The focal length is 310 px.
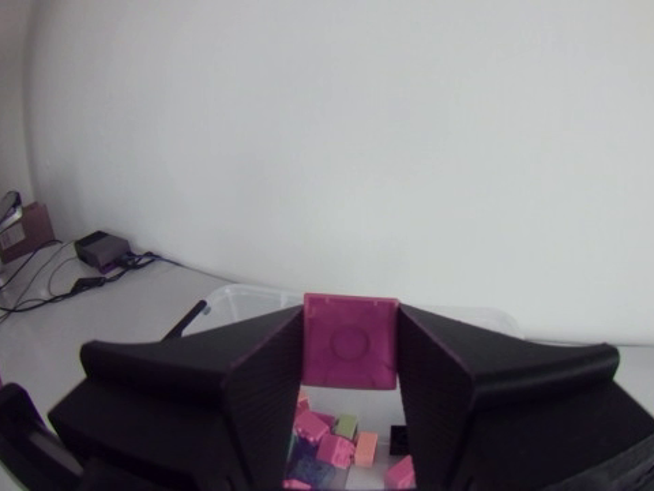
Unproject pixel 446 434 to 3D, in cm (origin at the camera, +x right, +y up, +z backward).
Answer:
(2.2, -3.6, -4.8)

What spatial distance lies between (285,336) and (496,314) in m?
0.225

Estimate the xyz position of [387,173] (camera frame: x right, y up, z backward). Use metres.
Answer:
(0.087, 0.103, -0.434)

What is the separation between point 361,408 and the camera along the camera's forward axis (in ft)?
1.024

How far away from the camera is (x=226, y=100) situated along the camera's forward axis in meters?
0.499

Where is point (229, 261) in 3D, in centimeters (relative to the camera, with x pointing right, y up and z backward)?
(-21.1, -3.5, -64.8)

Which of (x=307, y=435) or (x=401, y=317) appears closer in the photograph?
(x=401, y=317)

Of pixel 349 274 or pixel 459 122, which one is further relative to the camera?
pixel 349 274

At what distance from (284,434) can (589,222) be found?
1.530ft

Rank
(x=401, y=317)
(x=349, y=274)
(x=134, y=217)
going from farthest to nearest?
(x=134, y=217) > (x=349, y=274) > (x=401, y=317)

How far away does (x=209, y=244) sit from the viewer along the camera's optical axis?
2.161 feet

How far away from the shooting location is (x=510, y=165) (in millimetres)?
352

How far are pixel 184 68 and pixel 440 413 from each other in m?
0.683

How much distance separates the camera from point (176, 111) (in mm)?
561

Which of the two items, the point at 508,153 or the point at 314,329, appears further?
the point at 508,153

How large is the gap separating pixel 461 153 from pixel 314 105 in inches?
9.00

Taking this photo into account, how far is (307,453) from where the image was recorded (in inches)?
10.31

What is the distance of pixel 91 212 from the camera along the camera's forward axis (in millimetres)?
917

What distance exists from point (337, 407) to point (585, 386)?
1.077 ft

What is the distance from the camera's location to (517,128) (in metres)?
0.328

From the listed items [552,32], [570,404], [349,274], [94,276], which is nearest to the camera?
[570,404]

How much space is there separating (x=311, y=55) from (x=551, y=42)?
34.7 centimetres

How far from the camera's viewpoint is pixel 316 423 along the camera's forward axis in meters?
0.284
